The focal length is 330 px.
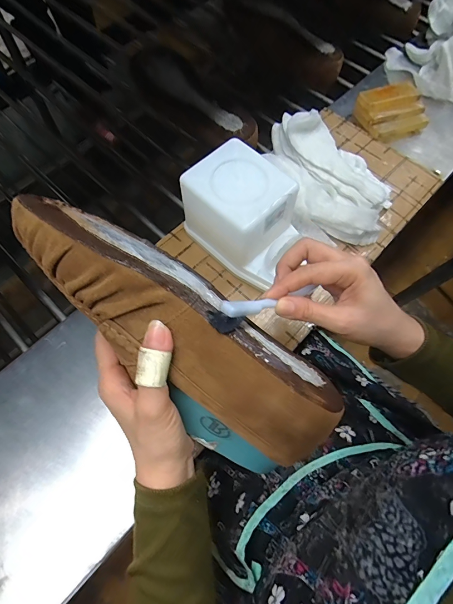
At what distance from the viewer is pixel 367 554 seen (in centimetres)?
16.8

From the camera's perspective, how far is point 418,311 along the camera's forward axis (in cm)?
140.0

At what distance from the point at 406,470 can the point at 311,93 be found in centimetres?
70.7

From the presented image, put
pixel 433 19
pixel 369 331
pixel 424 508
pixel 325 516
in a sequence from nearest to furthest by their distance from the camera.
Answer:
pixel 424 508
pixel 325 516
pixel 369 331
pixel 433 19

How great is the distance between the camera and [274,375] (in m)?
0.225

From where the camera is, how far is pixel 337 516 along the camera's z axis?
0.208 m

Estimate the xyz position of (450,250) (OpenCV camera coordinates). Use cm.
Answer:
(98.6, -22.7, 143.5)

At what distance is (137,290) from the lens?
0.708 ft

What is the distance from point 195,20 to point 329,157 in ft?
1.777

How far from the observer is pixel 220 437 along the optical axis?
10.08 inches

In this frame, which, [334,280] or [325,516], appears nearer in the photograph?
[325,516]

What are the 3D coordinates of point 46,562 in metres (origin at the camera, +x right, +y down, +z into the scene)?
(-0.178, 0.257, 0.322)

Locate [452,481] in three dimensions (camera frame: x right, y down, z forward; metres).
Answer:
(0.129, 0.103, 0.186)

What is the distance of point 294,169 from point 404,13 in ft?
1.925

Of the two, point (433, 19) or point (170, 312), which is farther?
point (433, 19)

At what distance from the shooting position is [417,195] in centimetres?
49.9

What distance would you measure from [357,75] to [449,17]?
0.175 m

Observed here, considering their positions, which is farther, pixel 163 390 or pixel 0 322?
pixel 0 322

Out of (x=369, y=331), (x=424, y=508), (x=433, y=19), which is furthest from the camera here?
(x=433, y=19)

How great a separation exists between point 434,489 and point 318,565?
0.080 metres

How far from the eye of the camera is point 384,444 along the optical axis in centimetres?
35.0

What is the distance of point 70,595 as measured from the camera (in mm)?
312

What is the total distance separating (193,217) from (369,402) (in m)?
0.327
